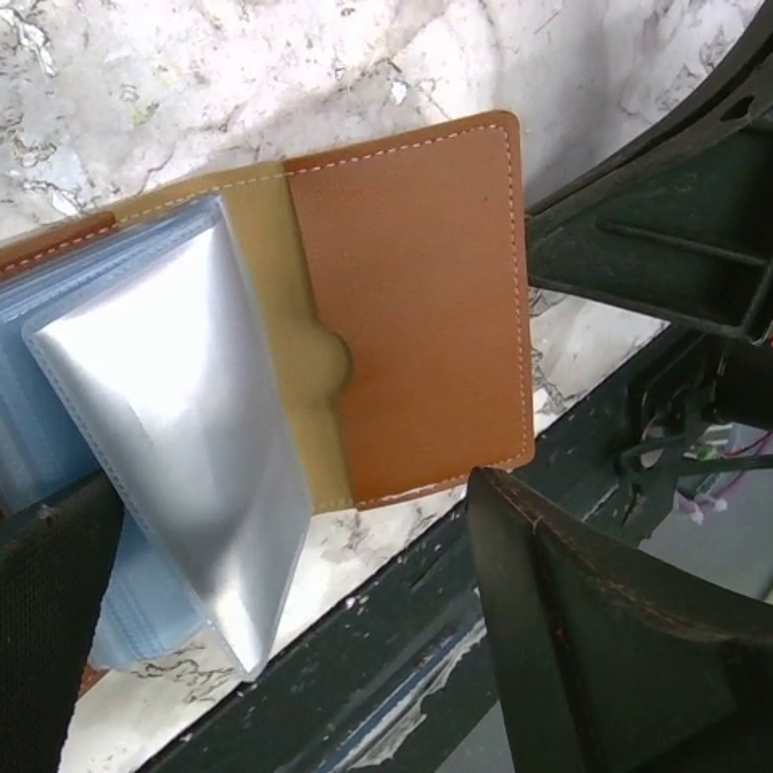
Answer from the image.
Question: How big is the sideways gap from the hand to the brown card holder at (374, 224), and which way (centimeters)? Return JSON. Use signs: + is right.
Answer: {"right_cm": 1.9}

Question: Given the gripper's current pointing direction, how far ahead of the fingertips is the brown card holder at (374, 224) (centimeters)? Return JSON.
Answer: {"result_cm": 6.1}

